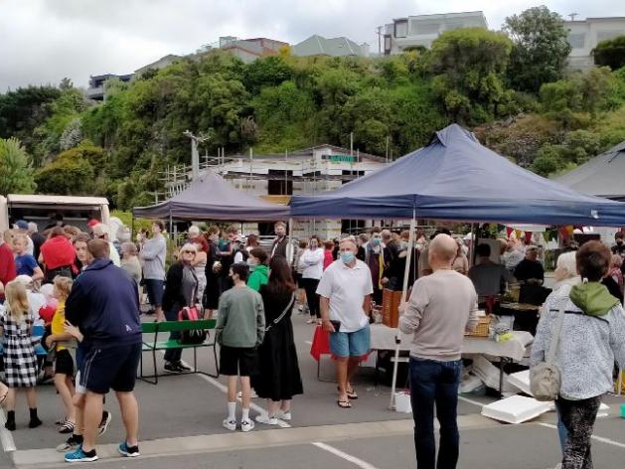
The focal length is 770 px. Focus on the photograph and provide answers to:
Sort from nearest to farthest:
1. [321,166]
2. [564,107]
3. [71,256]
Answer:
[71,256] → [321,166] → [564,107]

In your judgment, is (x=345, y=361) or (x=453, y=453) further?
(x=345, y=361)

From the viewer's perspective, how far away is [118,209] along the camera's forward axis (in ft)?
207

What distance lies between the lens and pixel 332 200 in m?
9.42

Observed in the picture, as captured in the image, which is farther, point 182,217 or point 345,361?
point 182,217

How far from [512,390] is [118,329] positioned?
5.02m

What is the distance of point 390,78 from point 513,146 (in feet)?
54.3

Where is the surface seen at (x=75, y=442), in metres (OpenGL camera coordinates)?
(-1.93, -1.69, -6.22)

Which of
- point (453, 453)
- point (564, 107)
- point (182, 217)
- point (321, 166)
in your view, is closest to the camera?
point (453, 453)

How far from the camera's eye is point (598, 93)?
67.4 m

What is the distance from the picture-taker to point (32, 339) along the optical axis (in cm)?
710

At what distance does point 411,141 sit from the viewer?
221 ft

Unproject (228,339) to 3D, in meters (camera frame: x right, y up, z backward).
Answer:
(-0.76, -0.95, -6.95)

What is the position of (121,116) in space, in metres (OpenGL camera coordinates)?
(-19.44, 12.00, -78.12)

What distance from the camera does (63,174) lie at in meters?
69.4

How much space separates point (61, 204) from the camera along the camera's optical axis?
665 inches

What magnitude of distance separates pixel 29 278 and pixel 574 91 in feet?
215

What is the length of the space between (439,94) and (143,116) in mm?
28280

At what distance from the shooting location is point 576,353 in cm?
458

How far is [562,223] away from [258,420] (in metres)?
4.14

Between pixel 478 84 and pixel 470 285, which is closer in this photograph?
pixel 470 285

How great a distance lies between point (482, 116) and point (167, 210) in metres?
56.0

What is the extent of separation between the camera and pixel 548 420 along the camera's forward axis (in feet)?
26.0
